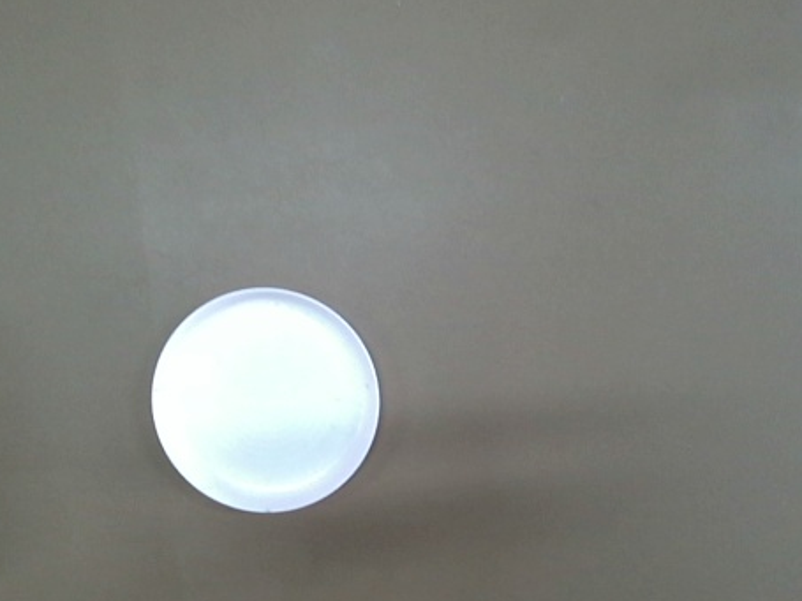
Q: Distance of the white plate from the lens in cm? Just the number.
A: 57.2
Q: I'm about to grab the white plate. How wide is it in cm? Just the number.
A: 18.6
